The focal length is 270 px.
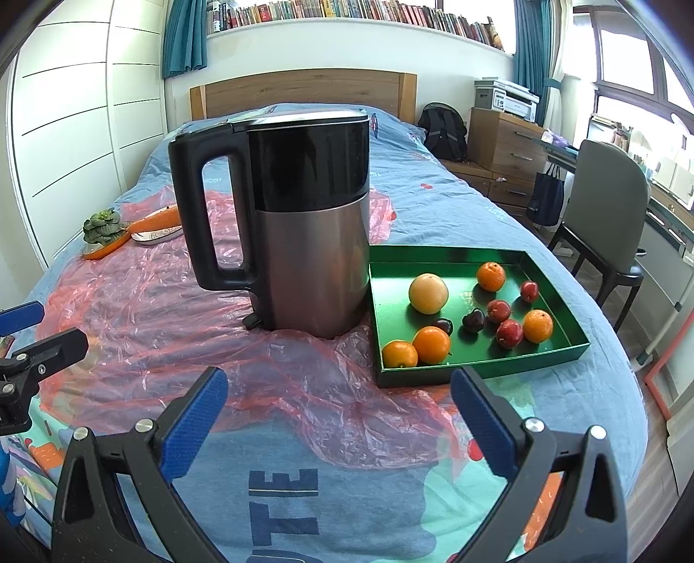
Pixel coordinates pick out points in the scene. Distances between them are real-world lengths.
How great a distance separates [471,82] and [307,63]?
116.5 centimetres

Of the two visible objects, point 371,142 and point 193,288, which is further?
point 371,142

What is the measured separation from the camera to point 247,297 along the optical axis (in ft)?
1.153

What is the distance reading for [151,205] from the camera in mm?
608

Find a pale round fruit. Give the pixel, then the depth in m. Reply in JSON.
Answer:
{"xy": [428, 293], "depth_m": 0.306}

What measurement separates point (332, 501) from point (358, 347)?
163 millimetres

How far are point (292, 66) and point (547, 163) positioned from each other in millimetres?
1874

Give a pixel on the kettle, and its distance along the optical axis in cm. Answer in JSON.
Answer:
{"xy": [299, 225], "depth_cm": 21.9}

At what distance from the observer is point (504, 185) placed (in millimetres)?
1431

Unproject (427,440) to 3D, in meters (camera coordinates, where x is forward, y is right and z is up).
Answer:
(0.193, 0.076, -0.128)

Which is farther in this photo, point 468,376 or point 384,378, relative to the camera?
point 384,378

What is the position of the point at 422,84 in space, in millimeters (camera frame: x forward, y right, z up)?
(1358, 573, 1412)

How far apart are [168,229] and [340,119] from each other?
20.39 inches

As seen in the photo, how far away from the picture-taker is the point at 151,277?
0.380m

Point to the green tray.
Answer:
[482,370]

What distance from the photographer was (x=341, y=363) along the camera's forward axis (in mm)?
256

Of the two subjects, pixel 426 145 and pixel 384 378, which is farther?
pixel 426 145

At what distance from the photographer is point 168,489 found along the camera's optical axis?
0.041 meters

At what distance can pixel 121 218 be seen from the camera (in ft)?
1.900

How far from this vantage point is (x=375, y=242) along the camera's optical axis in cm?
44.4
